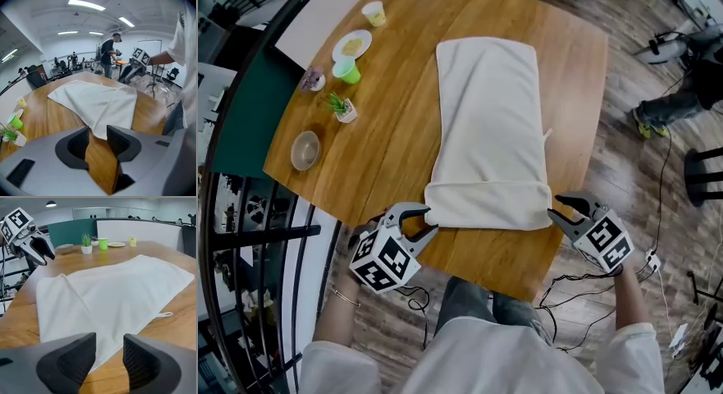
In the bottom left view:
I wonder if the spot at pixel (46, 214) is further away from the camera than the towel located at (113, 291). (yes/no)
yes

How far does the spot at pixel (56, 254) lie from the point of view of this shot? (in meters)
about 0.658 m

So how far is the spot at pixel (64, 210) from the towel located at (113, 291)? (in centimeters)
about 620.2 cm

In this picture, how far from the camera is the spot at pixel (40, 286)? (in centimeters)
about 33.0 cm

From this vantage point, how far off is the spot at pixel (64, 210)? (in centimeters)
about 410.8 cm

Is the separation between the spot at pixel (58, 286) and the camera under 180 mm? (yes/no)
no

